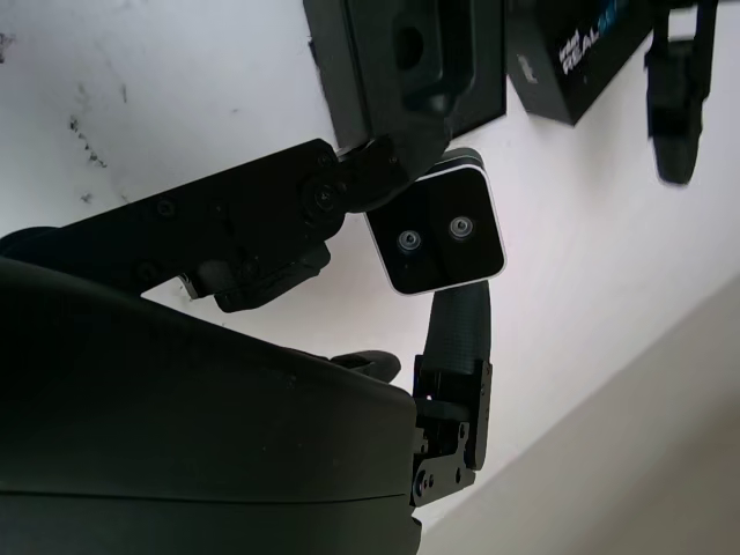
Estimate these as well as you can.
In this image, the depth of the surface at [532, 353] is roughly 0.497 m.
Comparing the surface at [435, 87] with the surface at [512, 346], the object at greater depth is the surface at [512, 346].
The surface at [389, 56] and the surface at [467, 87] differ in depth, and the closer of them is the surface at [389, 56].
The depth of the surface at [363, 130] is 0.208 m.
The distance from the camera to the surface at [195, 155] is 0.211 m.
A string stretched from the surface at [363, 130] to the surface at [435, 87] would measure 0.041 m.
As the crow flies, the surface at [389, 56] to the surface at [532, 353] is 0.387 m.
